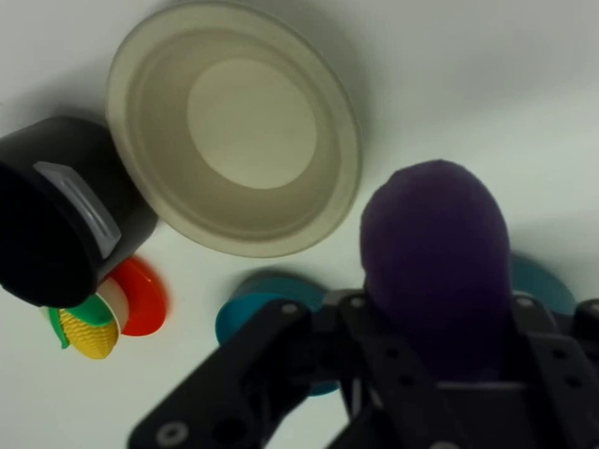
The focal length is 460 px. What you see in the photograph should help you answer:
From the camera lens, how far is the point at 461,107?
258mm

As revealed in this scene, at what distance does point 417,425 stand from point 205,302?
34.5 centimetres

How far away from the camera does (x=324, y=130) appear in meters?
0.264

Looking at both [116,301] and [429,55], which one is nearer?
[429,55]

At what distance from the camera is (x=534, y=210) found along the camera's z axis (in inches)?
10.92

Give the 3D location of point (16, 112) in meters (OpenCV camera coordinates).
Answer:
(-0.208, -0.083, 0.351)

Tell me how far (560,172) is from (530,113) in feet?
0.137

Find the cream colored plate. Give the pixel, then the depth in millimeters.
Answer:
(251, 125), 299 millimeters

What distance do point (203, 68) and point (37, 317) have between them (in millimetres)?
348

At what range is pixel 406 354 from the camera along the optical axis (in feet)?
0.315

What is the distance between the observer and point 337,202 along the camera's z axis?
26.7 centimetres

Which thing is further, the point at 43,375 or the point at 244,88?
the point at 43,375

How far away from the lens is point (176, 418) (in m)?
0.087

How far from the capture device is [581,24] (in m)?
0.220

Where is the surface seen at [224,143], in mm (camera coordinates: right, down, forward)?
(-50, -55, 312)

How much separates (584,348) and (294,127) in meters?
0.214

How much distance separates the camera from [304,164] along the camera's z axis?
301 millimetres

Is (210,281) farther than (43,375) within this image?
No
